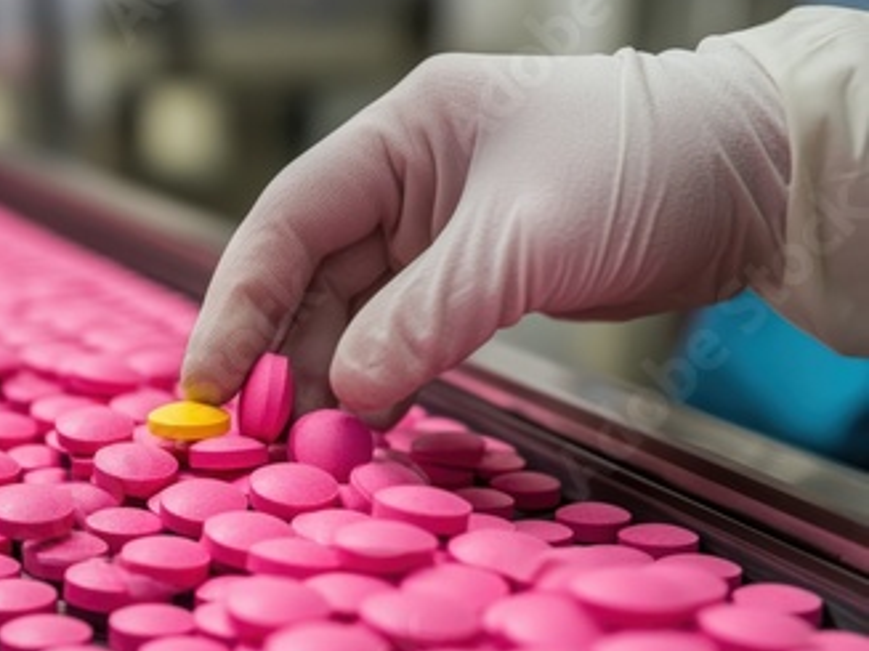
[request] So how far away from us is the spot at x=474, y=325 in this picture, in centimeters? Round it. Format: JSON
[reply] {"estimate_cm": 46}
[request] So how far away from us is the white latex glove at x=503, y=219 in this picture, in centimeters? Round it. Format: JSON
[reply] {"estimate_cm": 45}
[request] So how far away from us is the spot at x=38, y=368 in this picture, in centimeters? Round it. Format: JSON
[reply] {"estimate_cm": 55}
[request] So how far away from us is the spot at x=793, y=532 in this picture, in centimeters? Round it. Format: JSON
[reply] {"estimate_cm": 44}
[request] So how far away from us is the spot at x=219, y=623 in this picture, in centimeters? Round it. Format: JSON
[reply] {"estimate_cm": 38}
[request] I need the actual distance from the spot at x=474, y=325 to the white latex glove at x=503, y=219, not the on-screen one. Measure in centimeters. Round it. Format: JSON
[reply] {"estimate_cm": 2}
